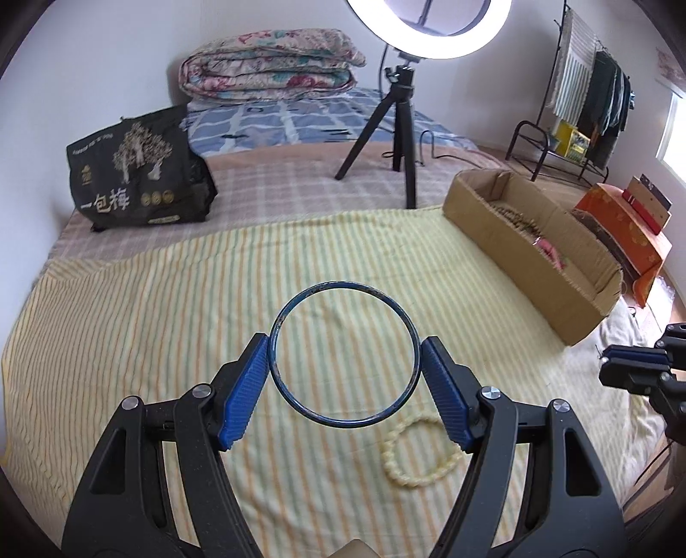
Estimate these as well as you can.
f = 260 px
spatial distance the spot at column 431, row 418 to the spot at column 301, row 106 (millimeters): 953
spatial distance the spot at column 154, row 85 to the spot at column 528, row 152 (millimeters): 2616
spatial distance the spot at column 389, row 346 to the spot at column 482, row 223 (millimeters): 187
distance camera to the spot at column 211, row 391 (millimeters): 71
